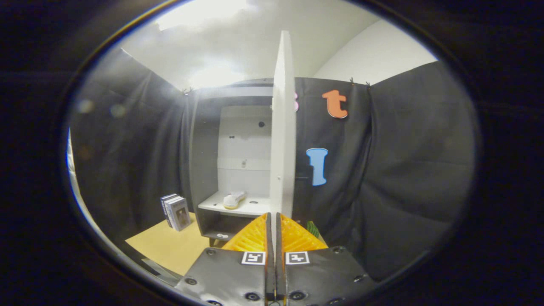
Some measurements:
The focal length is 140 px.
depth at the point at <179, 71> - 1.523 m
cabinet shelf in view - 1
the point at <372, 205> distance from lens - 0.772 m
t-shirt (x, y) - No t-shirt in this image
